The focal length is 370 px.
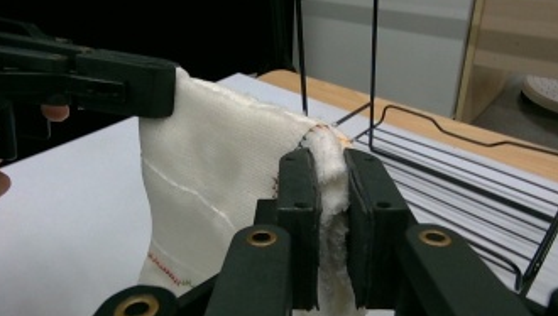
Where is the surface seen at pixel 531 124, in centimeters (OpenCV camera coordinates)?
(110.1, -14.7, 154.2)

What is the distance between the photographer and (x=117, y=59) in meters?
0.162

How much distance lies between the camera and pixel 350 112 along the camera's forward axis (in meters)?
0.555

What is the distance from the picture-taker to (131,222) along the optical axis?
1.216ft

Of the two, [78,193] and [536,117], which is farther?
[536,117]

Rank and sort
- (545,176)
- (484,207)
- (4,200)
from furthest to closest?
(4,200)
(545,176)
(484,207)

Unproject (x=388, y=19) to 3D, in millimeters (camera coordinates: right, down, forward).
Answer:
(451, -574, 1492)

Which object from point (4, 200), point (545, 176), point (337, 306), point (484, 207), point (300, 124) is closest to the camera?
point (337, 306)

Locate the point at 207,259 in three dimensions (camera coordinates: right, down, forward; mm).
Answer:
(-34, 49, 178)

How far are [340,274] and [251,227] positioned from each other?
0.113 ft

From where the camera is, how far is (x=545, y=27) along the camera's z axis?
115.0 cm

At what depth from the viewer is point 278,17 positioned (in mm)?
1553

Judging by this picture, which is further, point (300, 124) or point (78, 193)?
point (78, 193)

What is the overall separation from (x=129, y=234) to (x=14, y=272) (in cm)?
9.7

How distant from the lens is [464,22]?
1284mm

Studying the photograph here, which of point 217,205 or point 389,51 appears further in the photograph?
point 389,51

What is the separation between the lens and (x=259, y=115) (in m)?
0.149

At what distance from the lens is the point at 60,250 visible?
13.64 inches

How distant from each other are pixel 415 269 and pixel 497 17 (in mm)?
1482

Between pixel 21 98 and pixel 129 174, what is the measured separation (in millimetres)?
304

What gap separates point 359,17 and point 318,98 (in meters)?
1.149

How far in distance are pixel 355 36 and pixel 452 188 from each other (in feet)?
4.644

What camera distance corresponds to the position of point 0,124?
0.162 m
